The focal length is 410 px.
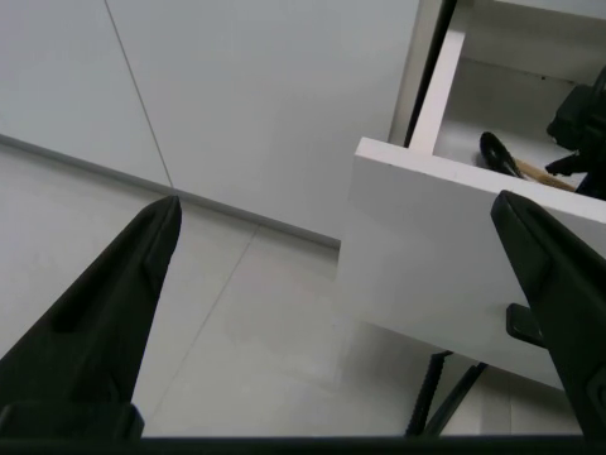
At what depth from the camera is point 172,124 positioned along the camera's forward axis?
0.634 metres

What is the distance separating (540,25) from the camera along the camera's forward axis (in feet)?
1.706

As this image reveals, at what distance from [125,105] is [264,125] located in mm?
239

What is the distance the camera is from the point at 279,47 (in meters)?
0.473

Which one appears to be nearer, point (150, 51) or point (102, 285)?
point (102, 285)

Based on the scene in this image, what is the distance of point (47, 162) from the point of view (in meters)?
0.996

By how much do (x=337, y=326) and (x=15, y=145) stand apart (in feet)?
2.989

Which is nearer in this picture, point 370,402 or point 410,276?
point 410,276

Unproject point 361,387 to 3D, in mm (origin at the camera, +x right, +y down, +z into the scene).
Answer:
(99, 269, 682)

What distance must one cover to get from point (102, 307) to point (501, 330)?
1.053ft

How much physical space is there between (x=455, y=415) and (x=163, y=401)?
18.43 inches

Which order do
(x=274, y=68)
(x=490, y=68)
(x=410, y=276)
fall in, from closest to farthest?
(x=410, y=276) → (x=274, y=68) → (x=490, y=68)

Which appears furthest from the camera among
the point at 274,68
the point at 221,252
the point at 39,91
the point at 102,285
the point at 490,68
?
the point at 221,252

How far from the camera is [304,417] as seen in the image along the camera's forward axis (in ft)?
2.145

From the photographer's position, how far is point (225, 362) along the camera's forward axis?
2.331ft

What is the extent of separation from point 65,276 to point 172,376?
12.52 inches

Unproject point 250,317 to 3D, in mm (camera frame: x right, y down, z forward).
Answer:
(-97, 167, 759)

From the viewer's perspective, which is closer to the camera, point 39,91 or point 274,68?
point 274,68

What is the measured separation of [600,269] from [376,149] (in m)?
0.171

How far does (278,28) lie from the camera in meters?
0.455

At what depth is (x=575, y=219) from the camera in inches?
8.59

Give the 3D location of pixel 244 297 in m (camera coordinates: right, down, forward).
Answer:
(-0.112, 0.134, 0.783)

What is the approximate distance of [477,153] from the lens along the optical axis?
1.627ft
